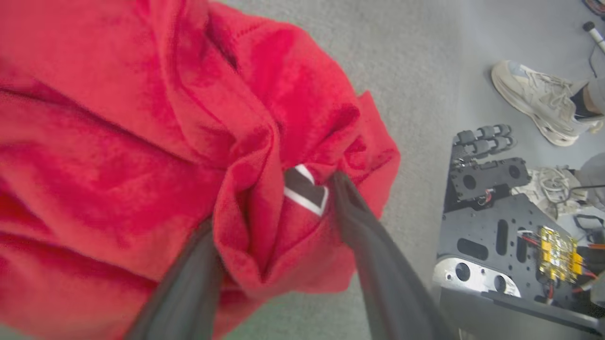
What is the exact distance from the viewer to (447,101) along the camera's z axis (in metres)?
0.163

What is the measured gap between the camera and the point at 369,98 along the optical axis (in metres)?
0.133

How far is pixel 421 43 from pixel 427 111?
0.051 metres

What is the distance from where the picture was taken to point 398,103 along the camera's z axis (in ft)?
0.480

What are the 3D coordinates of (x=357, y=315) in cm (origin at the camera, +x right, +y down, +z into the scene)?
(2.6, 7.2, 10.8)

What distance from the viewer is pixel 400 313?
5.4cm

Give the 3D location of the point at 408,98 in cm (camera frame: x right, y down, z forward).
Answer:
(7.0, -4.2, 15.0)

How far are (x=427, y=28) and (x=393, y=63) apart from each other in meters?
0.050

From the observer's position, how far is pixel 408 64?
154 millimetres

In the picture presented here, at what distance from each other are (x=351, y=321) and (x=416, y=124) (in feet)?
0.396

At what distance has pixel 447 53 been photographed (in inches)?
6.69

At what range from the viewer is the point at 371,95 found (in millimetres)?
139

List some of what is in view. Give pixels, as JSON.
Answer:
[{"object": "garment", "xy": [142, 142]}]

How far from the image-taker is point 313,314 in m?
0.103
